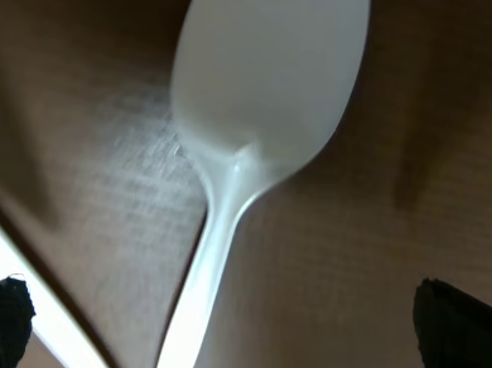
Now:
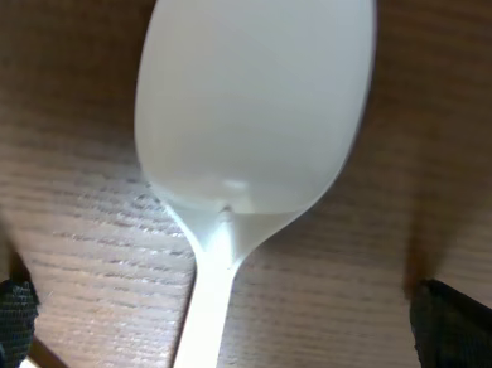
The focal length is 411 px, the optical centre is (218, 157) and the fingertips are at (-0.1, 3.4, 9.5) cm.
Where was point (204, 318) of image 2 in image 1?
[207, 269]
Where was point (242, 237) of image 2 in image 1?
[251, 184]
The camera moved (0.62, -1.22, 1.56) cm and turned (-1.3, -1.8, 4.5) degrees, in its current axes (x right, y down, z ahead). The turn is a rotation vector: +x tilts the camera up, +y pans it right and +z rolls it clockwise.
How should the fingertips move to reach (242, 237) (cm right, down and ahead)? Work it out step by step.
Same point in image 1: (251, 184)
Lens distortion: small
Corrected for the turn = (251, 184) rotated by (1.3, 1.8, -4.5) degrees = (266, 172)
Disparity in y = 172 - 237 = -65 px
Pixels from centre = 172 - 157 = 15 px
Depth = (focal length * move down - pixels from centre * move ahead) / disparity = (411 * (-1.22) - 15 * 1.56) / (-65) = (-501.42 - 23.4) / (-65) = -524.82 / (-65) = 8.1 cm
Right of the camera = (x - centre x) * depth / focal length = (242 - 218) * 8.1 / 411 = 0.5 cm
Down from the camera = (y - centre y) * depth / focal length = (237 - 157) * 8.1 / 411 = 1.6 cm
Offset = (right, down, depth) - fingertips = (0.5, 1.6, 8.1) - (-0.1, 3.4, 9.5) = (0.6, -1.8, -1.4) cm
Between the fingers? no
